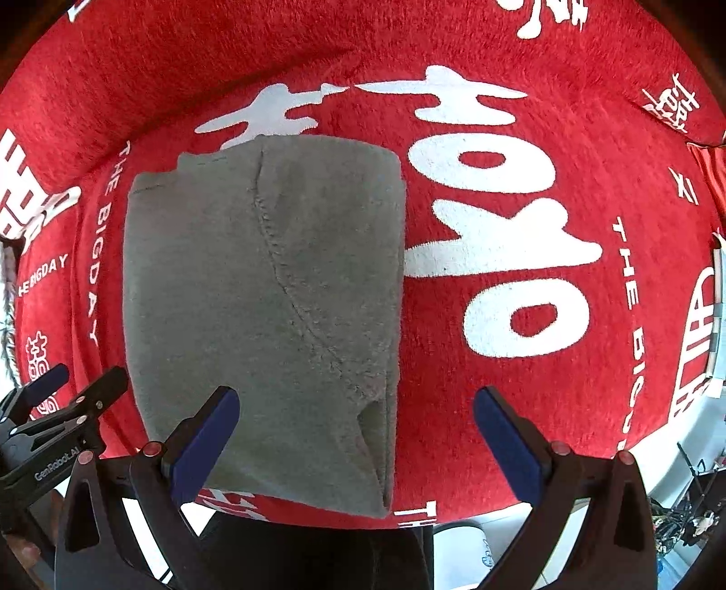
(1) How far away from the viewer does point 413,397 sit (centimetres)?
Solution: 19.7cm
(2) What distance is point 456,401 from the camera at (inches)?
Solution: 7.6in
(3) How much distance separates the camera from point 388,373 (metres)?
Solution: 0.158m
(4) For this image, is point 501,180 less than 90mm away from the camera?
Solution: no
